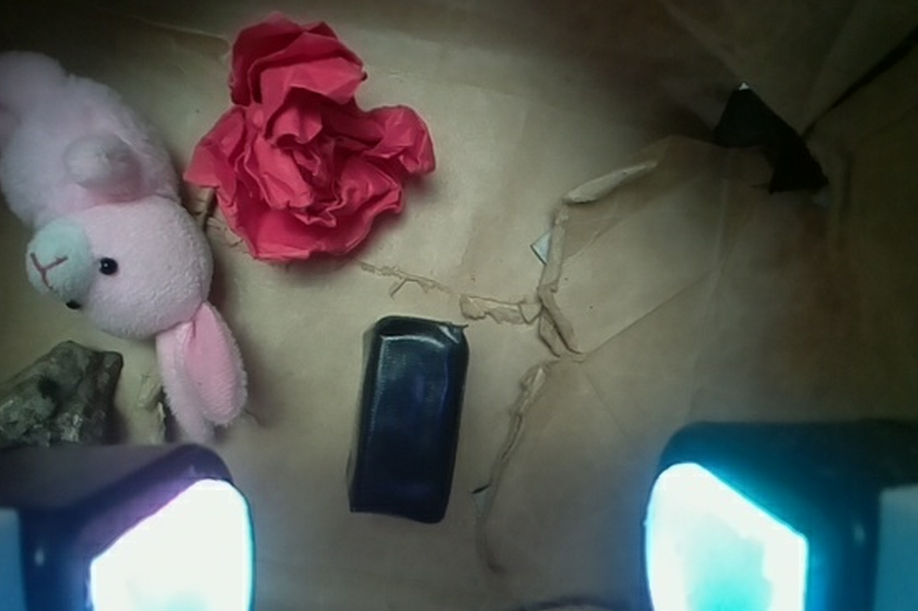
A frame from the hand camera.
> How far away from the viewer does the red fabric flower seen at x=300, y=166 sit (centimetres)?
12.7 centimetres
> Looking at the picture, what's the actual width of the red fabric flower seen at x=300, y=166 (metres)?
0.050 metres
